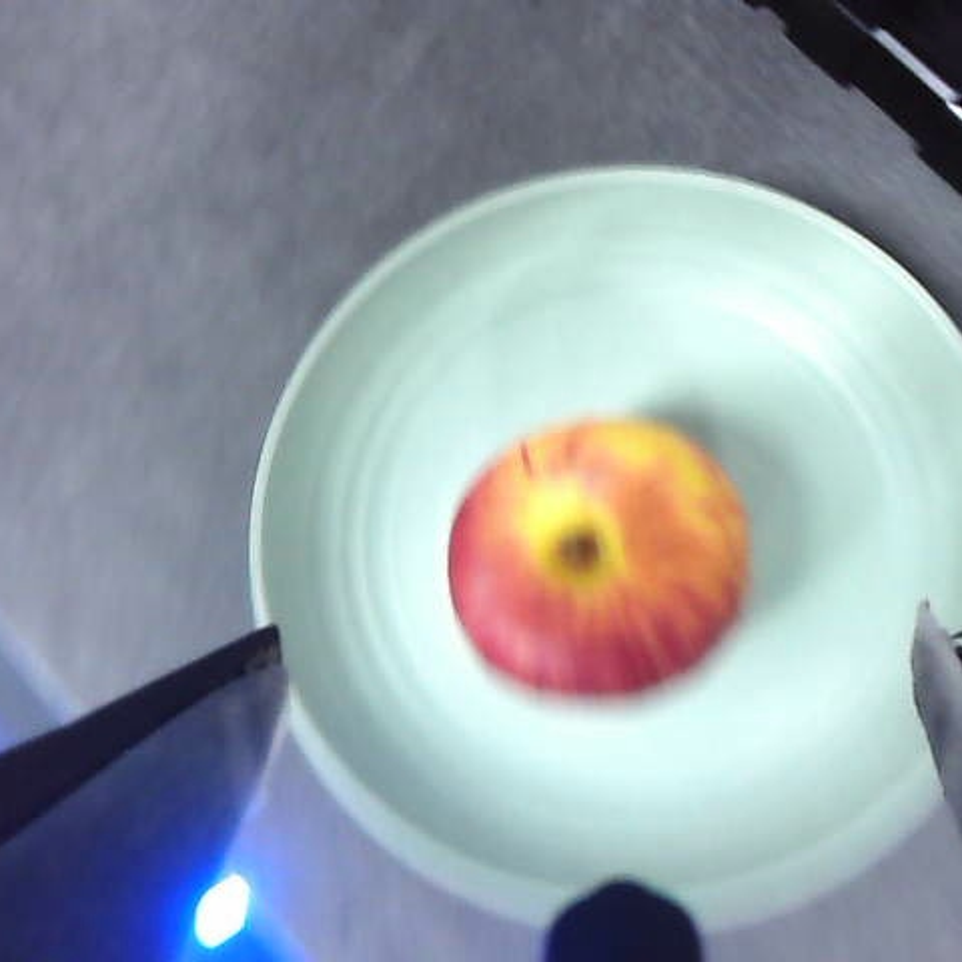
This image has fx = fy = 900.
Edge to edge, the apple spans 6.6 cm.
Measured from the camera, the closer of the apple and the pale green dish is the apple.
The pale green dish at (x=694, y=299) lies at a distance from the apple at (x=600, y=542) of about 8.9 cm.
